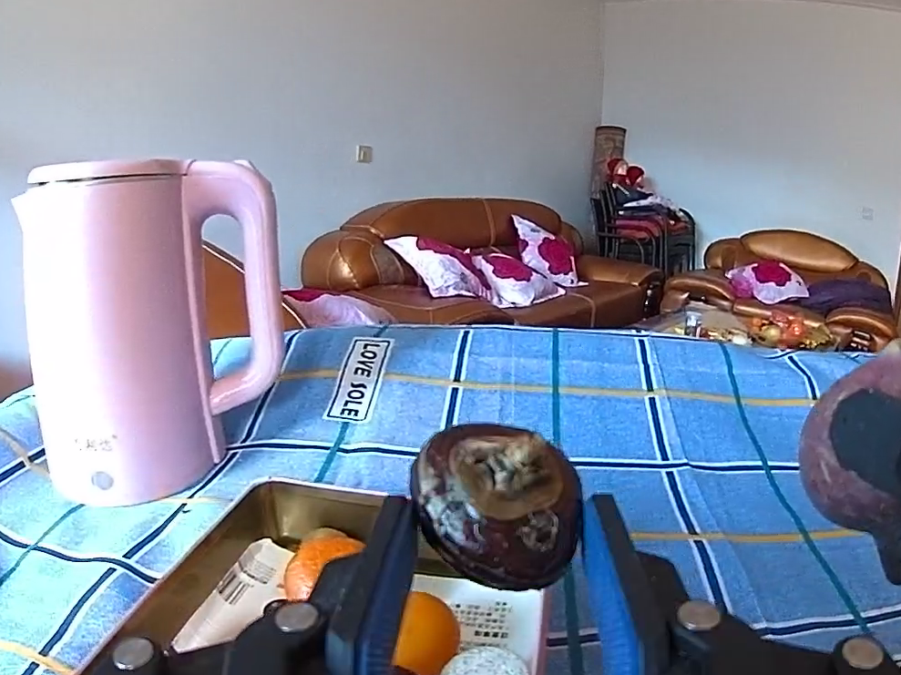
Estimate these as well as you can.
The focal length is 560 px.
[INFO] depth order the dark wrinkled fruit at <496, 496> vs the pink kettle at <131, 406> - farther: the pink kettle
